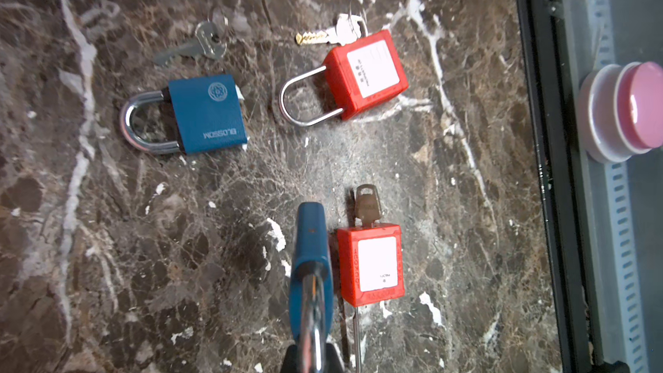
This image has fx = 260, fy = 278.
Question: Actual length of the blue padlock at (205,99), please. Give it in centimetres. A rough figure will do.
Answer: 6 cm

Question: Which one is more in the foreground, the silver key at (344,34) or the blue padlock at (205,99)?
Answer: the blue padlock

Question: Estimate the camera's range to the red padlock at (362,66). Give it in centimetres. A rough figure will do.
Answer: 17 cm

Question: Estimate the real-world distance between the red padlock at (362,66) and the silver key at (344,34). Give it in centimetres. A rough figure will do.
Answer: 4 cm

